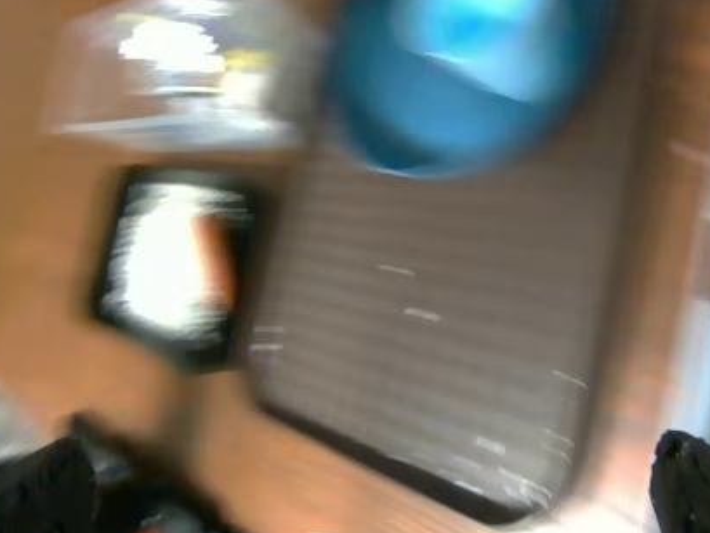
The camera's distance to point (309, 134) comes out to 51.7cm.
Of point (282, 226) and point (39, 421), nearest the camera position is point (282, 226).
Relative to the camera, point (410, 111) sits at a depth of 44.2cm.
